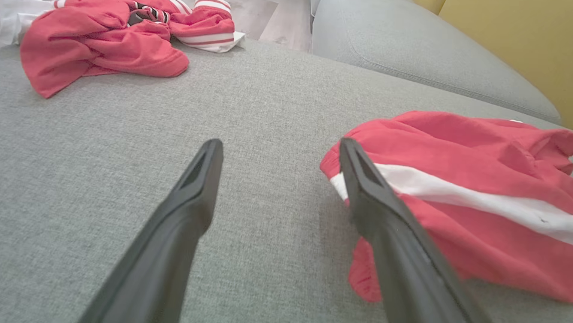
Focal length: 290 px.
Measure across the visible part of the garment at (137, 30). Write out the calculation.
Real span ≈ 21.8 cm
Edge pixels: (21, 47), (231, 17)
Apparent span = √((231 - 21)² + (47 - 17)²) = 212 px
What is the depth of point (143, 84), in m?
0.27
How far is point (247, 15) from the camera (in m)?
1.83
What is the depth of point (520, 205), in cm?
17.7
